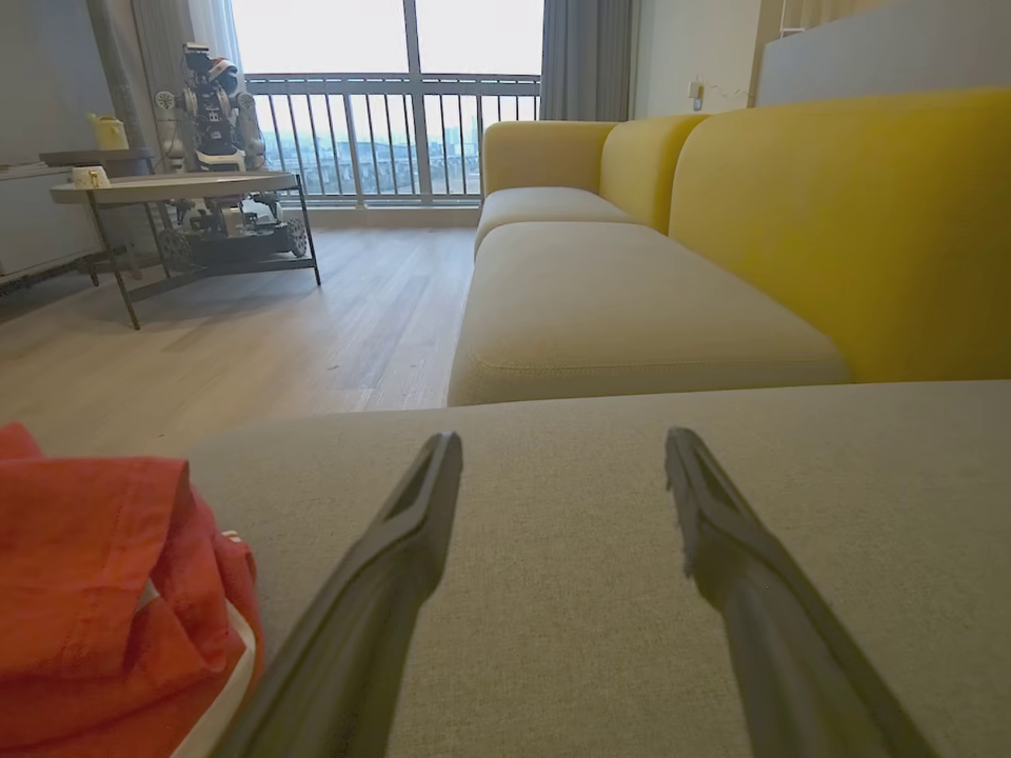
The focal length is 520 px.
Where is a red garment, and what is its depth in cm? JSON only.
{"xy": [34, 535], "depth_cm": 18.9}
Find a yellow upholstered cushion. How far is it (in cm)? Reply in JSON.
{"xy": [543, 154], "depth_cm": 239.8}
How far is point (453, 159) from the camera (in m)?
3.226
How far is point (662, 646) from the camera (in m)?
0.245
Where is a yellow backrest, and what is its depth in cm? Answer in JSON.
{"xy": [927, 214], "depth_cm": 60.6}
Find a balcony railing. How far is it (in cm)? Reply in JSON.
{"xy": [371, 133], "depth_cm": 311.8}
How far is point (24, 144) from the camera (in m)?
1.947
